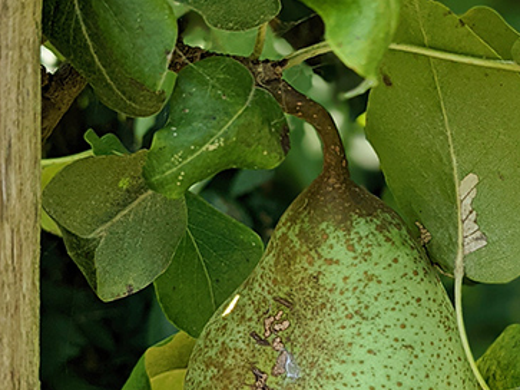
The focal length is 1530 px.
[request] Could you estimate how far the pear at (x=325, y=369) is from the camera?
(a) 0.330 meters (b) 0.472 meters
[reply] a
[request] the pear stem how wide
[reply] 0.005 meters.
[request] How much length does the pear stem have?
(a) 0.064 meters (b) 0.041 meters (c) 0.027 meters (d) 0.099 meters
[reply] c
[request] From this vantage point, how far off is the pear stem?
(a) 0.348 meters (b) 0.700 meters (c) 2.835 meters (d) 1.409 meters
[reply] a
